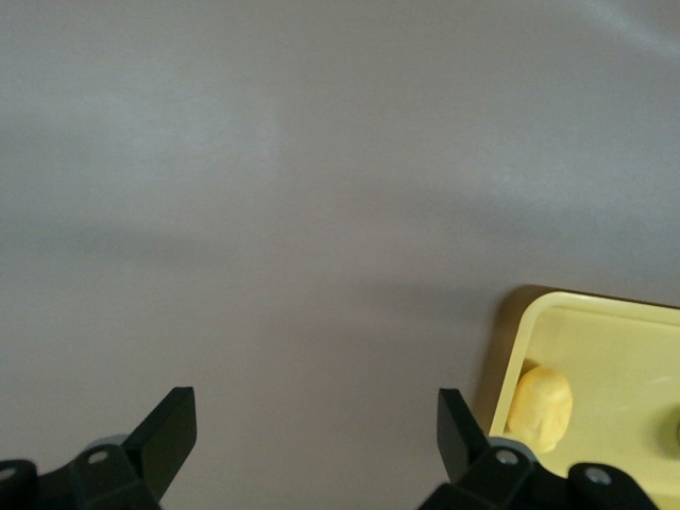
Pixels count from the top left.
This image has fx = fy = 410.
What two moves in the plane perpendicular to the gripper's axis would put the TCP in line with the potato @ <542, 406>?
Right: 8.2 inches, down: 4.1 inches
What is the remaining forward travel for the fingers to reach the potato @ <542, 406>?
9.2 inches
